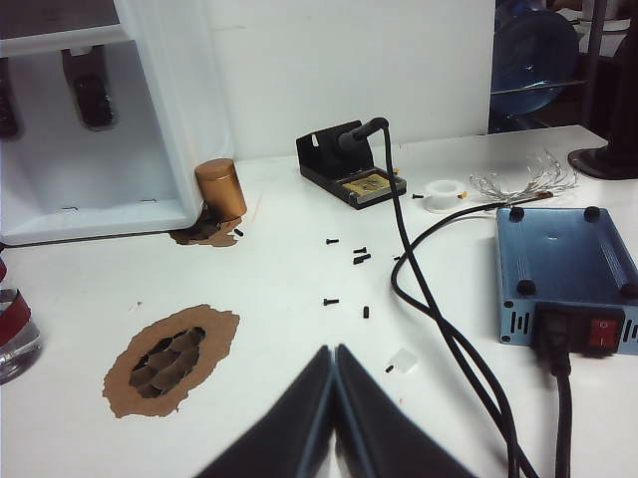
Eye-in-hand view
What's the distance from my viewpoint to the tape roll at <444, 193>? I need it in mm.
539 mm.
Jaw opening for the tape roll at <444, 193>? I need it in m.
0.048 m.
